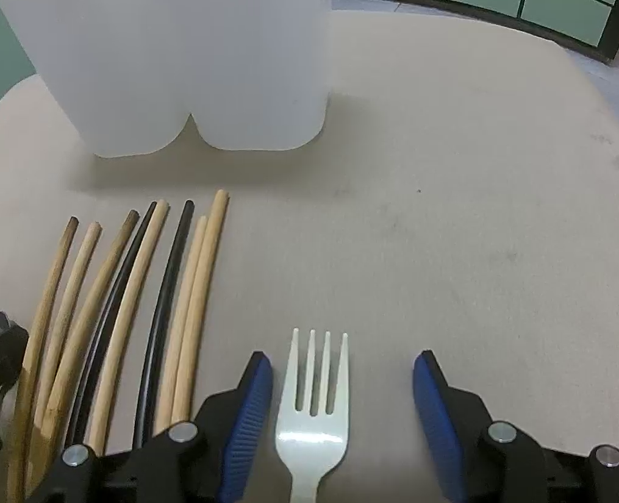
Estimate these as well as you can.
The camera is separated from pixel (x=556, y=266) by 13cm.
